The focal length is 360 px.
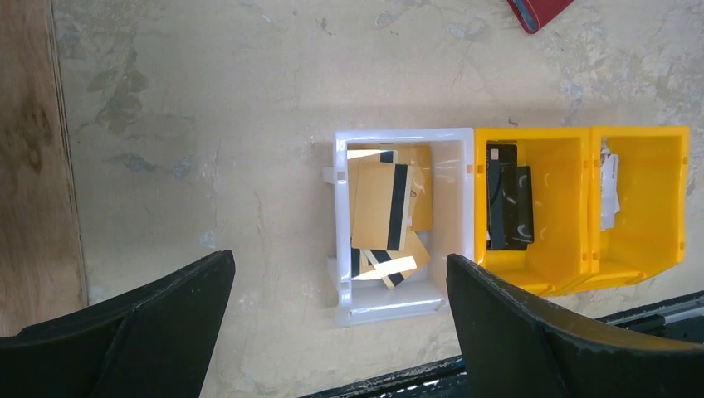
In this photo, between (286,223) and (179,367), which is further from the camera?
(286,223)

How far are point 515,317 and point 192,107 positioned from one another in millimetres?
323

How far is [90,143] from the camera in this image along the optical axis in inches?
12.07

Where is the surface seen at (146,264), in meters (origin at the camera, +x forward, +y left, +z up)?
(0.325, 0.194, -0.057)

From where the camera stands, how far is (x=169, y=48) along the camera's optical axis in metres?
0.314

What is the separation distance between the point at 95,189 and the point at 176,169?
7.0 cm

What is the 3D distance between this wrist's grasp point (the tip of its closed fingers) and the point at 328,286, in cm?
22.8

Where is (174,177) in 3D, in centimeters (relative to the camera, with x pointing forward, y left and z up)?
(32.4, 16.7, 2.3)

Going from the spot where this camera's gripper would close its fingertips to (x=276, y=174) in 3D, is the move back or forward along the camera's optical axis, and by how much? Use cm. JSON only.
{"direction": "forward", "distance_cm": 19.6}

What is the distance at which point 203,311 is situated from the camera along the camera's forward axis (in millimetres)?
119

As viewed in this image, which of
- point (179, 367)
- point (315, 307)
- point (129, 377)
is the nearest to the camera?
point (129, 377)

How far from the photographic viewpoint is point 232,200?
33.7cm

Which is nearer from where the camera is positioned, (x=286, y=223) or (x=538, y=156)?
(x=286, y=223)

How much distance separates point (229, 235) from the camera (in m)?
0.339

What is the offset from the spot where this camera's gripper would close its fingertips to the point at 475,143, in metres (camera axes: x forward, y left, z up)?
(0.154, -0.108, 0.074)

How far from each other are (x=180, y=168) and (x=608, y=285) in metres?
0.471

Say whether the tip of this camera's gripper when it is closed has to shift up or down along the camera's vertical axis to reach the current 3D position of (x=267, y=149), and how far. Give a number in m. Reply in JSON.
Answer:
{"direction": "up", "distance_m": 0.074}

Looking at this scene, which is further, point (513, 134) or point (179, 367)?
point (513, 134)

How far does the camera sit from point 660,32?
43.0cm

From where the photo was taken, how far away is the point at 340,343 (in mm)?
374

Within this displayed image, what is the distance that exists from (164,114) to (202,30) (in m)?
0.083

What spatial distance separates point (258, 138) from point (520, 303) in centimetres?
29.3

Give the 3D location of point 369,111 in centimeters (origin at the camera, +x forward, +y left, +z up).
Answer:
(35.9, -1.2, 9.1)

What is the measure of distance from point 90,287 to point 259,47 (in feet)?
0.873

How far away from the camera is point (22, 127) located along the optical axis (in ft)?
0.934

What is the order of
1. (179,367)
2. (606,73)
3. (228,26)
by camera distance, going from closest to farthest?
1. (179,367)
2. (228,26)
3. (606,73)

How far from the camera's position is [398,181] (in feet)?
1.150
